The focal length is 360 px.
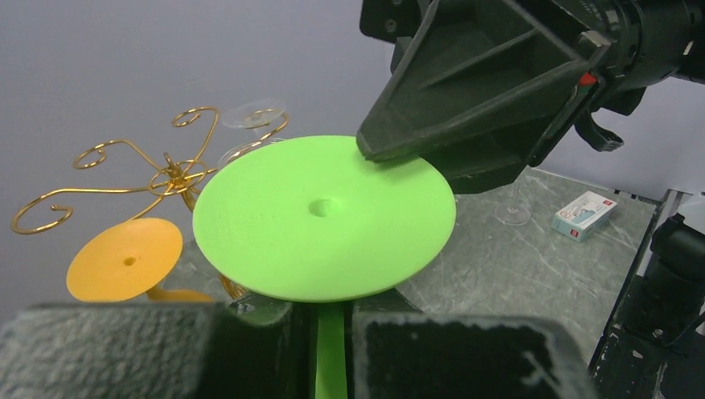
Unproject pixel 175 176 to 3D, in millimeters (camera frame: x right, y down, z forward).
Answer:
(-170, -24, 344)

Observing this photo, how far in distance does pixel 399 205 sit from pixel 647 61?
166 mm

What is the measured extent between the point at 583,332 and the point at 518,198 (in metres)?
0.309

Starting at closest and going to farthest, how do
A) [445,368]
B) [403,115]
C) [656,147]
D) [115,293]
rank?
[445,368] < [403,115] < [115,293] < [656,147]

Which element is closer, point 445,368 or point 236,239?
point 445,368

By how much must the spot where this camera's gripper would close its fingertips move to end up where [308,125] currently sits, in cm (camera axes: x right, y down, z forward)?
(-10.2, -20.7, 74.7)

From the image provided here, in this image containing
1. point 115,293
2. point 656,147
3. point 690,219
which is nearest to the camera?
point 115,293

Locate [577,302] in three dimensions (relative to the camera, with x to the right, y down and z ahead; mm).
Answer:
(343, 152, 540)

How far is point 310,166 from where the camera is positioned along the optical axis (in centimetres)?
11.8

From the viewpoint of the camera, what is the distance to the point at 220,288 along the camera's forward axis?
64.9 centimetres

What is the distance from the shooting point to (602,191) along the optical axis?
2.415ft

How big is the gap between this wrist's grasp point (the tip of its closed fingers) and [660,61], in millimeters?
188

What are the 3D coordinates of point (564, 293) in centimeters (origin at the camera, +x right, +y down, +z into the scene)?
(33.1, 14.3, 55.5)

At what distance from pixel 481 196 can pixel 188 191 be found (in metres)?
0.602

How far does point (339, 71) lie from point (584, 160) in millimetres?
606

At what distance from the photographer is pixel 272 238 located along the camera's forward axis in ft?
0.299

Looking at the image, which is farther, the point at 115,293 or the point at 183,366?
the point at 115,293

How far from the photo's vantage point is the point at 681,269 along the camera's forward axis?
1.506 feet

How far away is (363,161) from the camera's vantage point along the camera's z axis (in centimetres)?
12.0

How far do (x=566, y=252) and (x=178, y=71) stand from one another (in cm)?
75.3

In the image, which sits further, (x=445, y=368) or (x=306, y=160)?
(x=306, y=160)

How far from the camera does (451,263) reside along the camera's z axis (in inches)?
24.79

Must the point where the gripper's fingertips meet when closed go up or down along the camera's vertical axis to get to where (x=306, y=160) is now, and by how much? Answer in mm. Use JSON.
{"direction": "up", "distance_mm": 31}

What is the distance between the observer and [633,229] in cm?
64.1

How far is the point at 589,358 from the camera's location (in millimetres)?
472

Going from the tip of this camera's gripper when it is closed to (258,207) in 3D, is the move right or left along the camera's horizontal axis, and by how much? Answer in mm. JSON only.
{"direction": "left", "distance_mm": 20}
